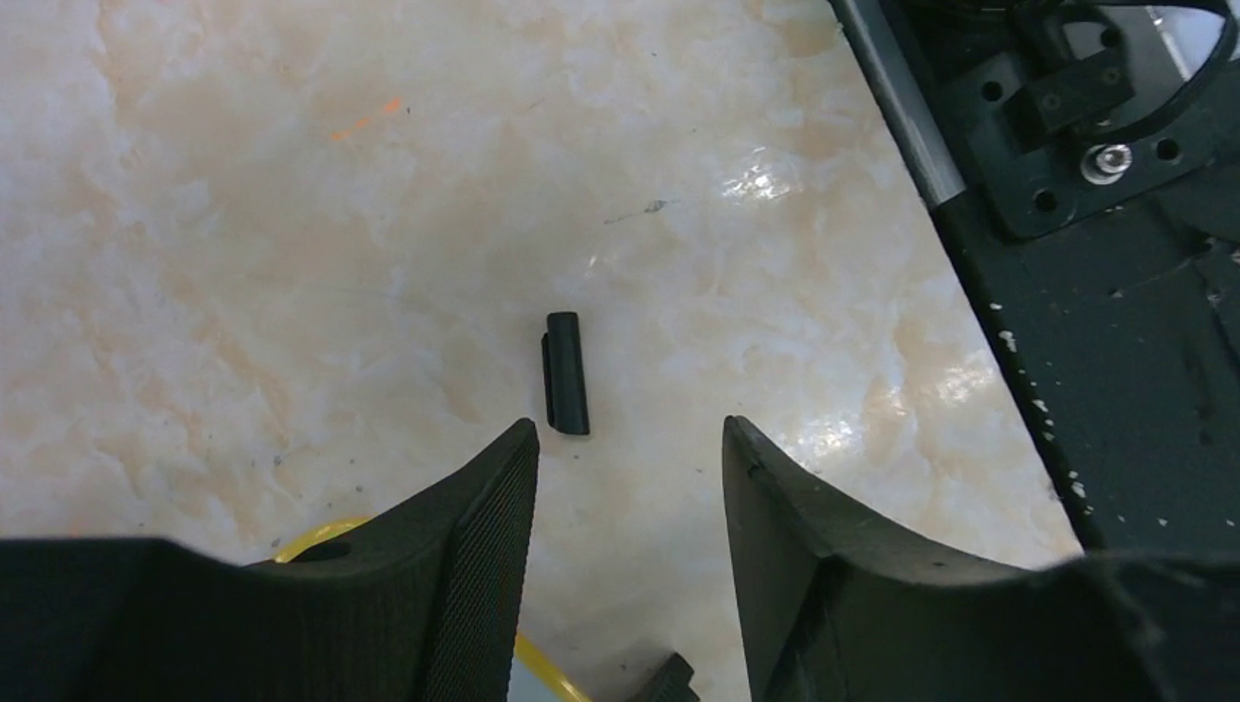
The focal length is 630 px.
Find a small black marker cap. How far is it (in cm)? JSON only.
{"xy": [566, 373], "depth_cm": 21.6}
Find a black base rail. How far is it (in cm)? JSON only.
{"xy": [1112, 293], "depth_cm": 20.6}
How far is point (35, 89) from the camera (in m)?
0.244
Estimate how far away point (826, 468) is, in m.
0.214
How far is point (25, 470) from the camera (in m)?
0.236
